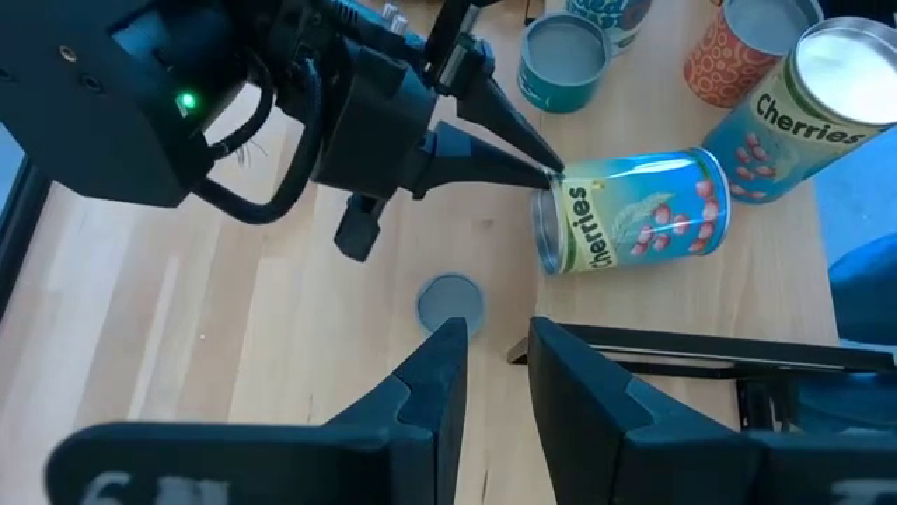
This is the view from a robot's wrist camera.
A curtain drawn across the picture starting from the left side would cover which first, the low grey-topped can at (565,55) or the orange can at (758,27)?
Answer:
the low grey-topped can
With x increasing to the right across the image, is the x-coordinate of the orange can at (758,27) less than that of the low grey-topped can at (565,55)?
Answer:
no
